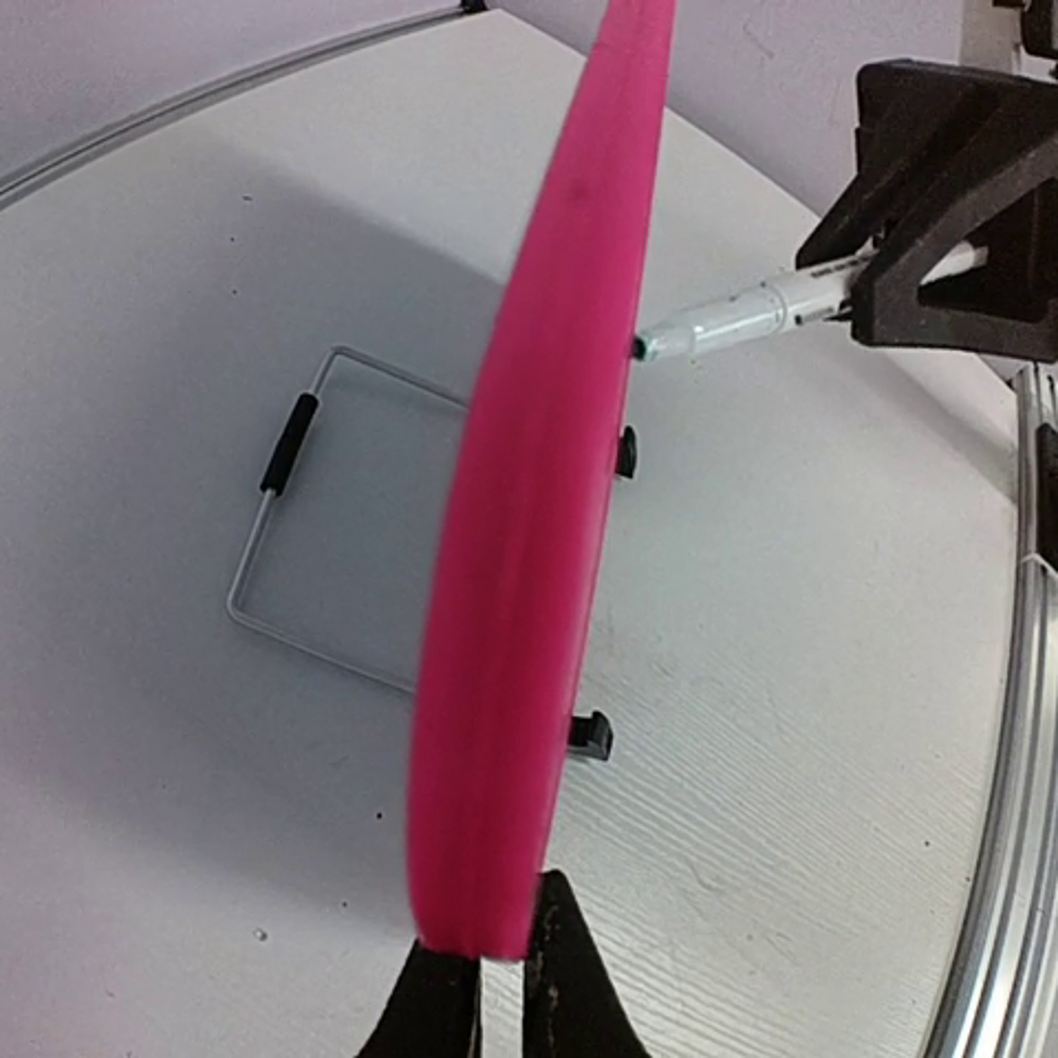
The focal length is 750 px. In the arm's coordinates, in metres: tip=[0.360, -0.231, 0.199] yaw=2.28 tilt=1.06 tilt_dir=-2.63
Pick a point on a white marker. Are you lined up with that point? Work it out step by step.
White marker: at (776, 307)
Going straight down, the gripper lands at: (340, 924)
Gap right in the image ≈ 0.036 m
Gap up in the image ≈ 0.090 m
Image right, in the arm's axes = (cos(yaw), sin(yaw)) = (cos(2.28), sin(2.28)) = (-0.651, 0.759)
Image up, in the arm's axes = (-sin(yaw), cos(yaw)) = (-0.759, -0.651)
Move = gap right * image right + gap up * image up = 0.036 * (-0.651, 0.759) + 0.090 * (-0.759, -0.651) = (-0.092, -0.031) m
New position = tip + move = (0.360, -0.231) + (-0.092, -0.031) = (0.268, -0.262) m
Length of the move = sqrt((-0.092)^2 + (-0.031)^2) = 0.097 m
Lined up (within 0.02 m)? 0.097 >= 0.02, so no
